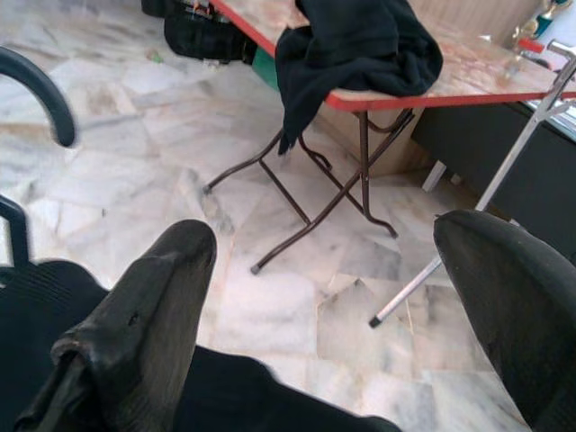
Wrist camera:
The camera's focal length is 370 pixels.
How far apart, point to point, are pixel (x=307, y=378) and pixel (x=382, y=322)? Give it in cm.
approx. 29.6 centimeters

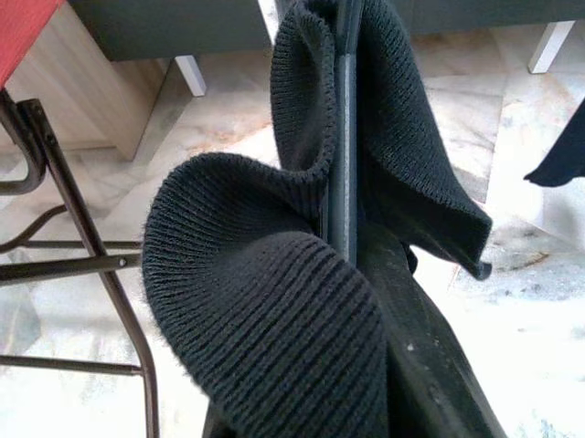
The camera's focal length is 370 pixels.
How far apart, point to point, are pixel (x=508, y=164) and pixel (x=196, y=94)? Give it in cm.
approx. 87.9 centimeters

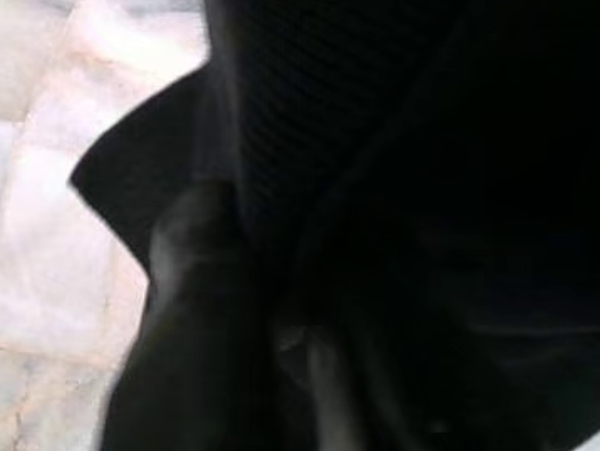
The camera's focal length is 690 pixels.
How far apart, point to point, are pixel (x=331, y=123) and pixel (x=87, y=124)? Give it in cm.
approx. 83.9 centimeters

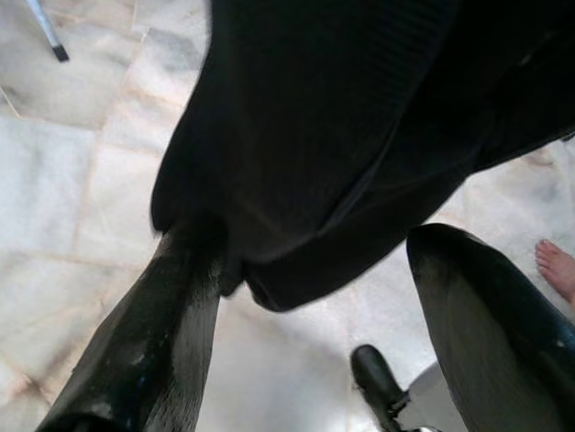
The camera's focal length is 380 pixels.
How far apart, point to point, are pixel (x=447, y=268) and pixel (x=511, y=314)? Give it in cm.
approx. 1.9 centimeters

